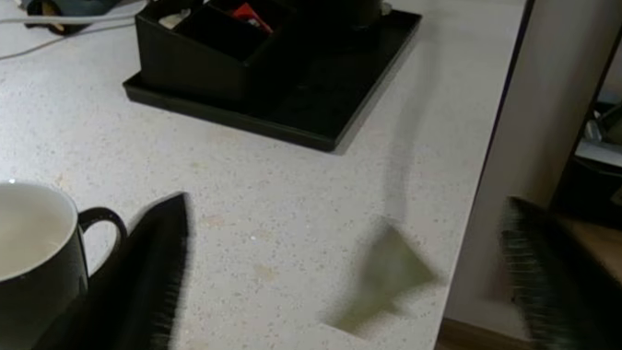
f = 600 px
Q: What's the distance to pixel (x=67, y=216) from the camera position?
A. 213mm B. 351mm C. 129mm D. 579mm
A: B
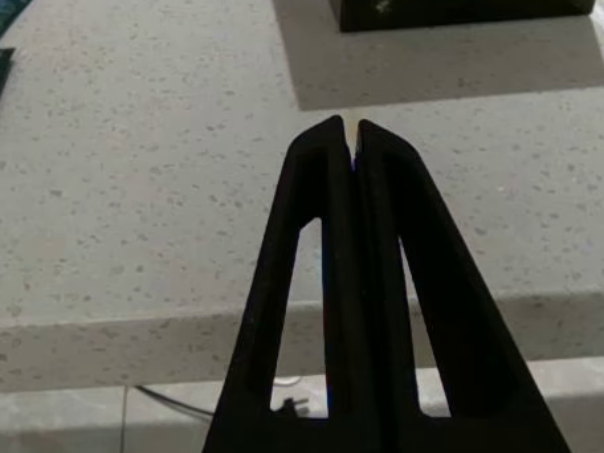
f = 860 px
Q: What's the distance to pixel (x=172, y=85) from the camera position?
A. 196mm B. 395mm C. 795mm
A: B
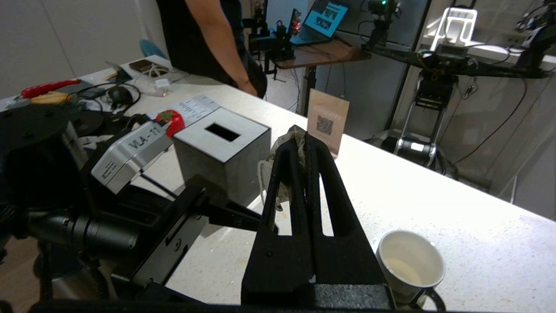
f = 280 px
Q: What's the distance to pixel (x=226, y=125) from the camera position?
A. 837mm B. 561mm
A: B
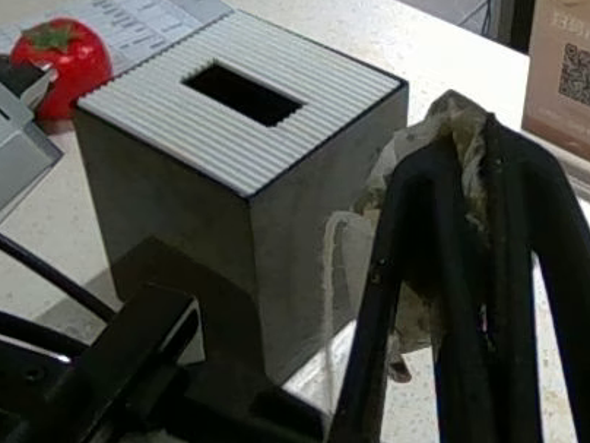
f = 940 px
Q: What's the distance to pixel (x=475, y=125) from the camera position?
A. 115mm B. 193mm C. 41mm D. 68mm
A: A
